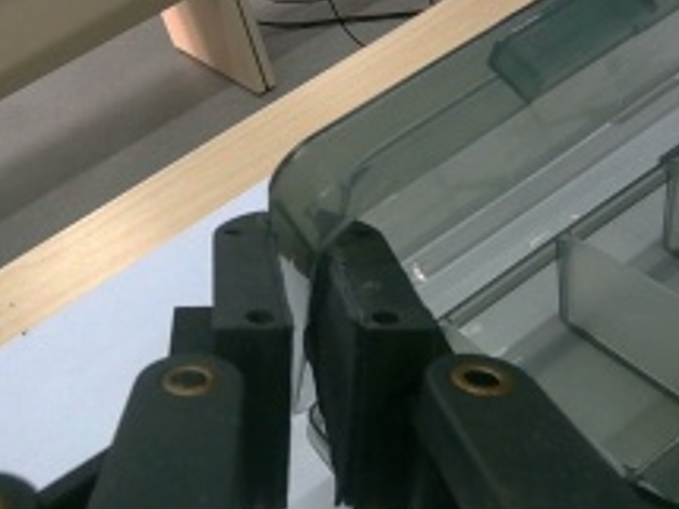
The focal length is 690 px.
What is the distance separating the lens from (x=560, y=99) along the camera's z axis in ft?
0.433

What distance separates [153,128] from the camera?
1.832 m

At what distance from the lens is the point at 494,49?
105 millimetres

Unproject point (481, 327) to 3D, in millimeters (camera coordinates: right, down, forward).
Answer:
(43, 23, 226)

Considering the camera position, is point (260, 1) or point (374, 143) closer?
point (374, 143)

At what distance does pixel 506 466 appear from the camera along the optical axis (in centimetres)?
6.1

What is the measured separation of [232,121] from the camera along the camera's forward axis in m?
1.749

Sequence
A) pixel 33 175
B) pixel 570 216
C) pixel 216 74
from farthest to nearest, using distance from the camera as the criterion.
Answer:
pixel 216 74, pixel 33 175, pixel 570 216

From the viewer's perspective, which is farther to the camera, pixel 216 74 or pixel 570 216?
pixel 216 74

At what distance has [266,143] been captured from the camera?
1.379 feet

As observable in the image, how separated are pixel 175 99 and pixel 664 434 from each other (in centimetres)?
187.5

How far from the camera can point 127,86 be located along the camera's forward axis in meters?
2.072

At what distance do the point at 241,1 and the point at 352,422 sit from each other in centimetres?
170.6

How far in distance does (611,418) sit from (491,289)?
2.05 inches

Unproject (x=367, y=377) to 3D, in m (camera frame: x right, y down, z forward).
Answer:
(0.003, 0.014, 0.080)

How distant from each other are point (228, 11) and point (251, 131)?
1360 millimetres

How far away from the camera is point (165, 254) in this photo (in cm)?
32.9

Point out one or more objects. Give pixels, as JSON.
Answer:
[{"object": "lid", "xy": [544, 83]}]
